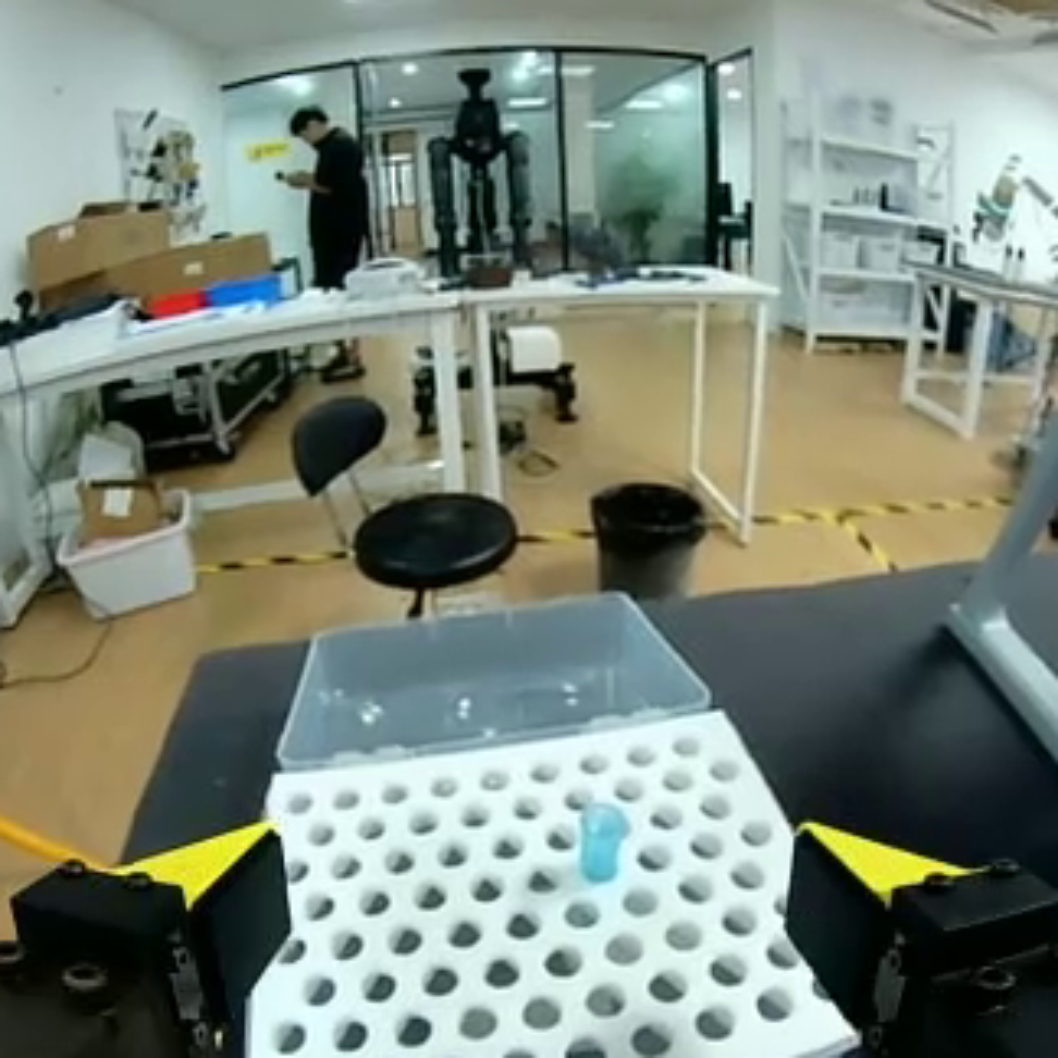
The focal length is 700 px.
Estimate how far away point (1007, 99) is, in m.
3.339
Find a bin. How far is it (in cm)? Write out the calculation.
Location: (648, 566)
Edges: (599, 542), (697, 542)
Apparent span = 697 - 599 = 98 px
Actual span ≈ 21.6 cm
Distance = focal length × actual span / apparent span = 700 × 21.6 / 98 = 154.3 cm
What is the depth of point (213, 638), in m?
1.651
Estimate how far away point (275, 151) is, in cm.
448.6
